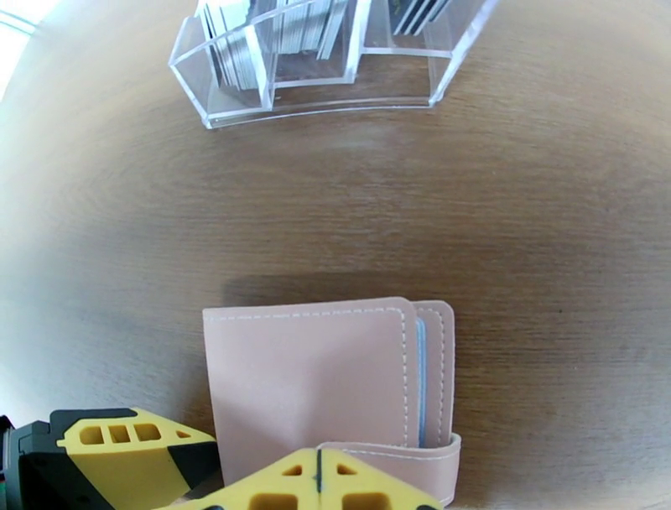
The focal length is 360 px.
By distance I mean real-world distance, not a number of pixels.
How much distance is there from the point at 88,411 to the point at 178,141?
122 mm

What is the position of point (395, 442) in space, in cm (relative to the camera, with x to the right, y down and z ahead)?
(1.8, 4.6, 9.1)

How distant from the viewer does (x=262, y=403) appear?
0.333ft

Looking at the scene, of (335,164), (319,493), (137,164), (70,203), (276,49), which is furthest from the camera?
(70,203)

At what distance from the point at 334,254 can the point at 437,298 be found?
3.6cm

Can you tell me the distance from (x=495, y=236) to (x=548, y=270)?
2.1 centimetres

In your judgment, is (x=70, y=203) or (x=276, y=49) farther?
(x=70, y=203)

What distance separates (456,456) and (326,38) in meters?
0.13

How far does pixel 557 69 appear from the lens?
0.09 m

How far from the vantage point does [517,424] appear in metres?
0.10

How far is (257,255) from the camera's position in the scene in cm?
12.5

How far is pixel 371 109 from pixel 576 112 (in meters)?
0.08

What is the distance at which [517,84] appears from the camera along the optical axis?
0.320 feet

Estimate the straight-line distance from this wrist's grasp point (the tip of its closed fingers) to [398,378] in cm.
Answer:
2.7

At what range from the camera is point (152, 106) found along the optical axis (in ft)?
0.49

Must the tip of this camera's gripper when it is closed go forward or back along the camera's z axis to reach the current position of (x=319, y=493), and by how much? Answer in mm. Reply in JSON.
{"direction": "back", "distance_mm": 22}

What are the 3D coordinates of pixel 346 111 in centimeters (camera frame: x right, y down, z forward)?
(0.6, -5.9, 11.7)

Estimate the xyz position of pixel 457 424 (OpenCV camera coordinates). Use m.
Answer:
(0.041, 0.048, 0.102)

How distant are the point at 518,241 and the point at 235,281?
99mm

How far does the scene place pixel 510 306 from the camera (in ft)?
0.32

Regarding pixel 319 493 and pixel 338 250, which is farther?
pixel 338 250

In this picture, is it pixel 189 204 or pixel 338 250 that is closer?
pixel 338 250

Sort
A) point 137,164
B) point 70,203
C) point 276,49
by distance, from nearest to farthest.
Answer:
point 276,49
point 137,164
point 70,203

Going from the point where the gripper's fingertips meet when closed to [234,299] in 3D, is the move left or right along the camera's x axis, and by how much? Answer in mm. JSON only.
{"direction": "left", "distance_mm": 37}

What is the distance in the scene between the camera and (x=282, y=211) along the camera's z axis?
0.403ft

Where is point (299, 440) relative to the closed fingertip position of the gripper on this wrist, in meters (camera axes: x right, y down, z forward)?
(-0.011, 0.000, 0.008)

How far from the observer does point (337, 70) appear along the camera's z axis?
102 mm
